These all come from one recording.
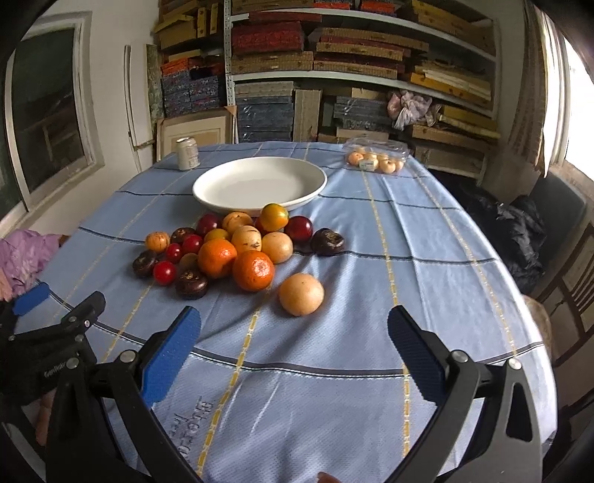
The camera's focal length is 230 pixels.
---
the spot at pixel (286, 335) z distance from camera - 0.210 metres.
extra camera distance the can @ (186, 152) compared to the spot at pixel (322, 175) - 0.116 metres.
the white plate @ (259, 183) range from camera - 0.465 metres.
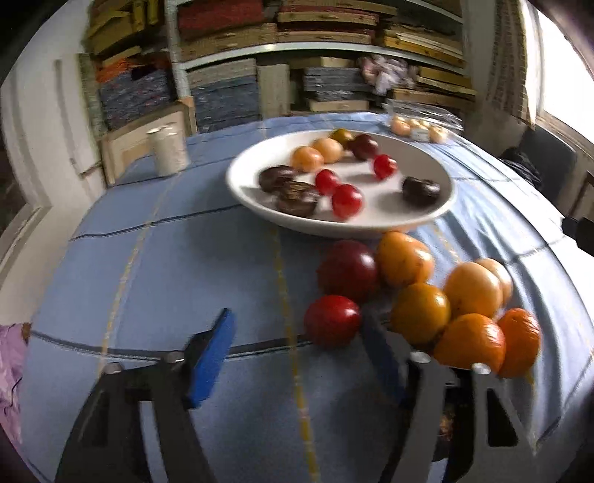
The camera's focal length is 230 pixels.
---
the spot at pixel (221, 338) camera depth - 0.093 metres.
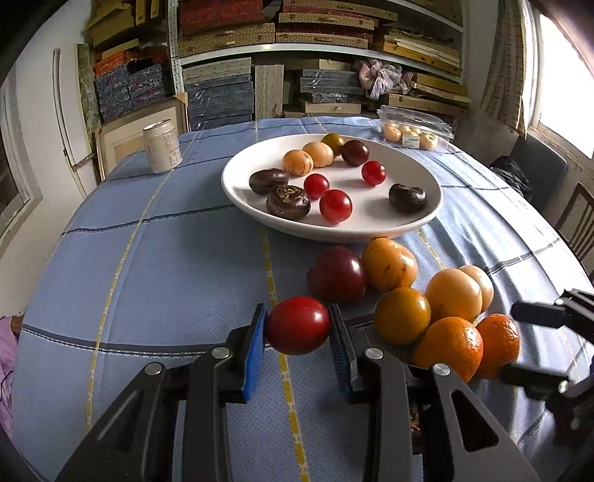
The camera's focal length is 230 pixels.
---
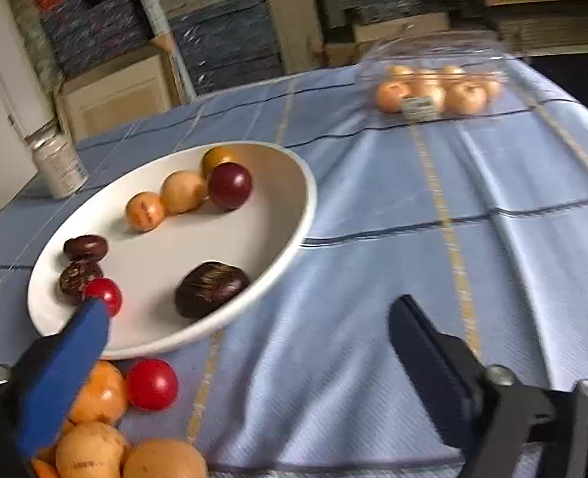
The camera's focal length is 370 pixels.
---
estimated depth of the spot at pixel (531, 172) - 0.258 metres.
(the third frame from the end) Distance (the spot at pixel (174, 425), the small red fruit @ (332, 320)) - 0.086 metres.
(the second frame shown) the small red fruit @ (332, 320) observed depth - 0.110 metres.
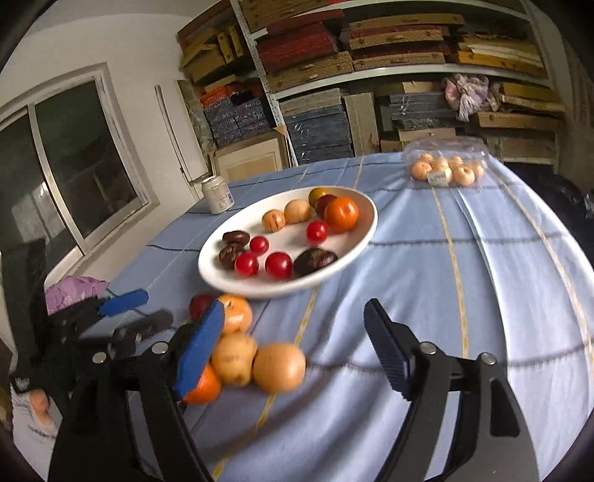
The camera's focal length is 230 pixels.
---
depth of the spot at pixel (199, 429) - 0.135 metres.
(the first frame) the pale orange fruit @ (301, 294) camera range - 0.220 metres.
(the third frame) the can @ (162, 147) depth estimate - 0.302 metres.
